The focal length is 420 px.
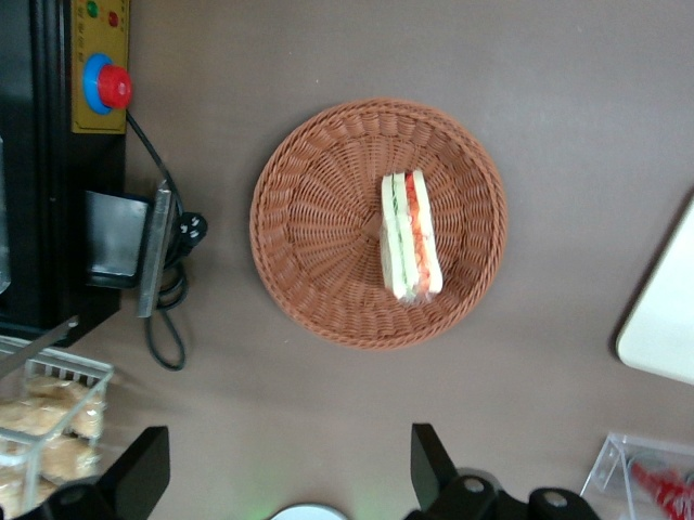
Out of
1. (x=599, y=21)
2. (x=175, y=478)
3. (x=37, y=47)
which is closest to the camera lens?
(x=37, y=47)

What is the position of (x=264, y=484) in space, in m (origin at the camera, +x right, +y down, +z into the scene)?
(-0.134, 0.344, 0.654)

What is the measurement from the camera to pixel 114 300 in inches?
21.34

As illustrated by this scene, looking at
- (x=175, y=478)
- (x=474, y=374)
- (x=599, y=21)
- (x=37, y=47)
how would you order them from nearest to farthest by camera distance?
1. (x=37, y=47)
2. (x=599, y=21)
3. (x=474, y=374)
4. (x=175, y=478)

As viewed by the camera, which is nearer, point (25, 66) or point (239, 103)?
point (25, 66)

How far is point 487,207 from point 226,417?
18.49 inches

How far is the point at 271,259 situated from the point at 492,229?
260 mm

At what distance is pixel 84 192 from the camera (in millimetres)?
438

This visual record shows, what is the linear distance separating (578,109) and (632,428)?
18.37 inches

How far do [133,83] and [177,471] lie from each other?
0.558 metres

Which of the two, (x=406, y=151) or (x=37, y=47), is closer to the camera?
(x=37, y=47)

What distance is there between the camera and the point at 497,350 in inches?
23.00

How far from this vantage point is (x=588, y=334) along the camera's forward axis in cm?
57.5

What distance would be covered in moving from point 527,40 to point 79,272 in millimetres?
561

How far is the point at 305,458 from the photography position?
25.18 inches

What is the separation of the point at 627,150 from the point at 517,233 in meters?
0.159

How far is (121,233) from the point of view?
1.554 ft

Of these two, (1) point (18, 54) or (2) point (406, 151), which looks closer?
(1) point (18, 54)

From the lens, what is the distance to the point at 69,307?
447 mm

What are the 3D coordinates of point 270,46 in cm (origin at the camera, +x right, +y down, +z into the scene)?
(-9.0, -25.0, 47.6)

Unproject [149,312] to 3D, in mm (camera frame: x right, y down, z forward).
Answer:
(-232, 55, 485)

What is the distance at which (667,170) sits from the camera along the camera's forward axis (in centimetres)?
51.1

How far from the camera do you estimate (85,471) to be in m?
0.593
